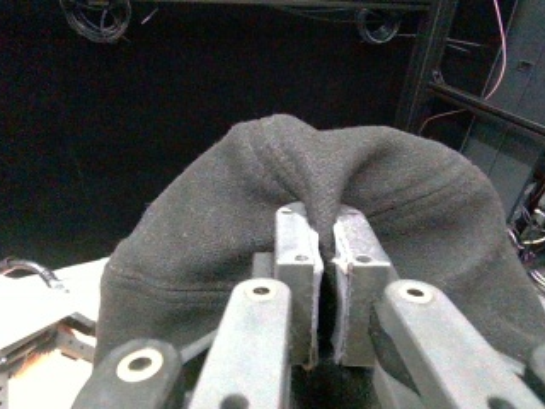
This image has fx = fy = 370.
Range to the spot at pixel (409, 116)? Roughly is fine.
The depth is 142 cm.
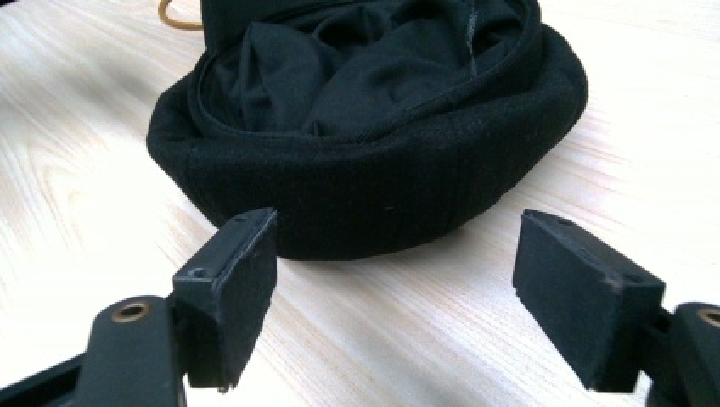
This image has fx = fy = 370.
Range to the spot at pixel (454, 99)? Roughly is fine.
The depth is 14 cm.
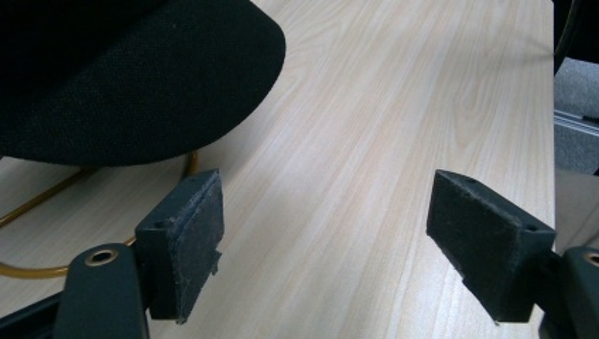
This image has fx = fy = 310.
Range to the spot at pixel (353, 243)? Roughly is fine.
The depth is 20 cm.
